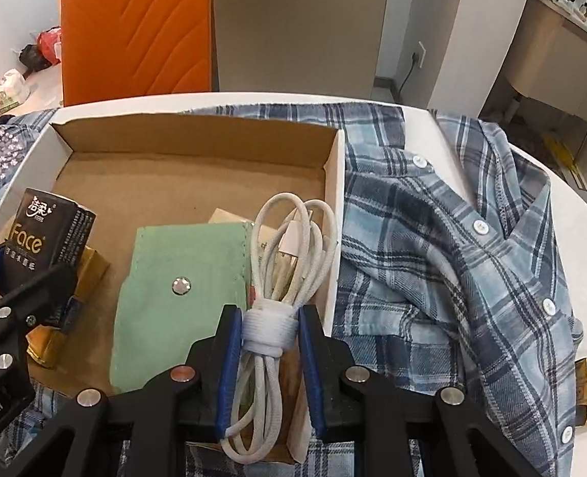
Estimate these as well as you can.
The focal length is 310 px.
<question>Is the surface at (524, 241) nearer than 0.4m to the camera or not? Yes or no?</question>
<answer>Yes.</answer>
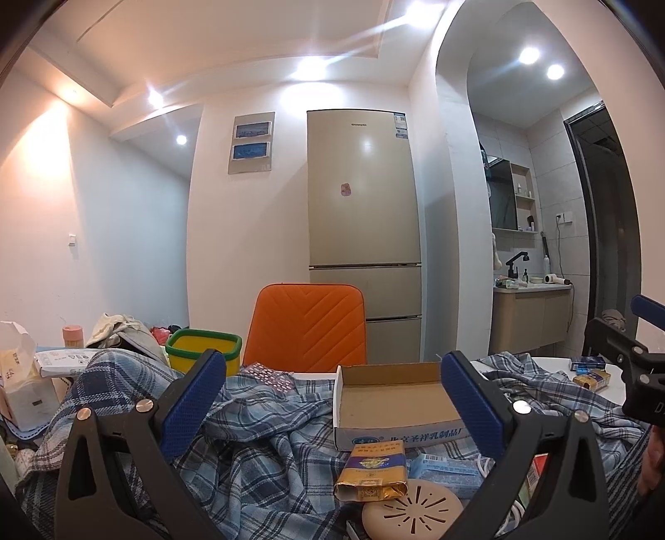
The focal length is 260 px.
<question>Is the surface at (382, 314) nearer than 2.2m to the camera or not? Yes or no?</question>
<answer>Yes.</answer>
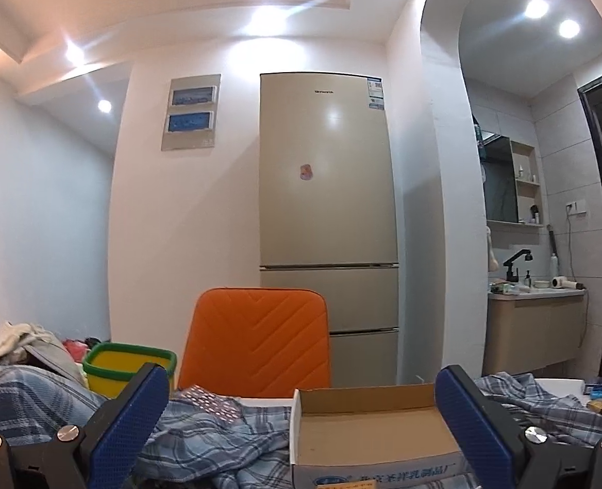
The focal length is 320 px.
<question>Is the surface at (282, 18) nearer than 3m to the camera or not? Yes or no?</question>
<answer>Yes.</answer>
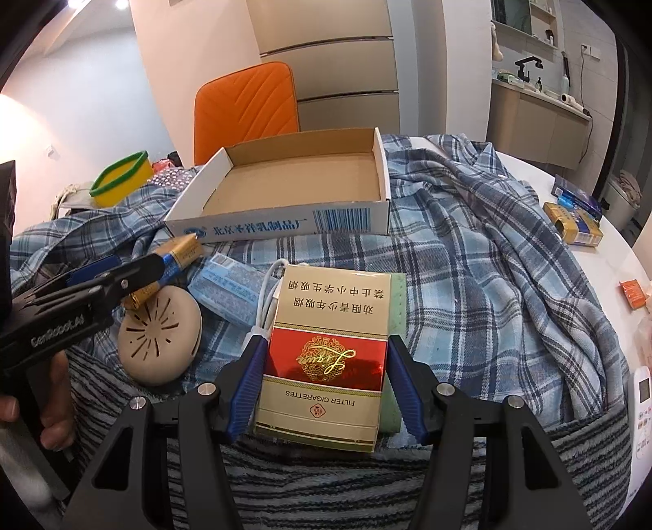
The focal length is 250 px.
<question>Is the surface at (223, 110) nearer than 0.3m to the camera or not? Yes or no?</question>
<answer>No.</answer>
